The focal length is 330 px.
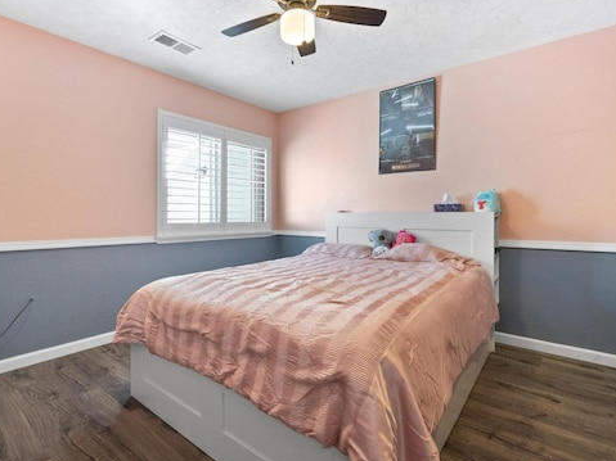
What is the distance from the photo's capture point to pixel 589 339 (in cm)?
266

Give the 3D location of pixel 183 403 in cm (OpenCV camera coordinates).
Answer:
(-65, 90, 172)

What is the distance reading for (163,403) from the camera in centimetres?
182

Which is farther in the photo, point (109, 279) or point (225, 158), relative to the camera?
point (225, 158)

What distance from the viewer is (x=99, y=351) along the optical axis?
2.73m

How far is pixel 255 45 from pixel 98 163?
67.0 inches

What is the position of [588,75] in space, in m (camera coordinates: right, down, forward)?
(2.18, -1.22, 2.59)

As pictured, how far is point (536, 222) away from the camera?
2.85m

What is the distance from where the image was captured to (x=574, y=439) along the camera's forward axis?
176cm

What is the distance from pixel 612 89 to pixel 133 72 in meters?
3.98

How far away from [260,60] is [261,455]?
2.96 m

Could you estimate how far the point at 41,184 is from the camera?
245 centimetres

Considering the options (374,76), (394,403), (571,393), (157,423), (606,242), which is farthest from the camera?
(374,76)

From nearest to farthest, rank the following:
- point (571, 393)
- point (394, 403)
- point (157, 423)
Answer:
point (394, 403)
point (157, 423)
point (571, 393)

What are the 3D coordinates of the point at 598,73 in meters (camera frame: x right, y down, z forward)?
(2.22, -1.21, 2.55)

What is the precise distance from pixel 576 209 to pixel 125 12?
12.2 ft

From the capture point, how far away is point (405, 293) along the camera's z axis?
1796 mm

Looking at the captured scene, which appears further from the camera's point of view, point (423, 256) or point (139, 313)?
point (423, 256)

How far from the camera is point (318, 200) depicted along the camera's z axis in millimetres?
4229

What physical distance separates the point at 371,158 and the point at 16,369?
3.66m

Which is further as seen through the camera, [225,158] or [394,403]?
[225,158]

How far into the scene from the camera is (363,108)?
3.75 meters

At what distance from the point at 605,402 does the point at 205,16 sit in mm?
3615
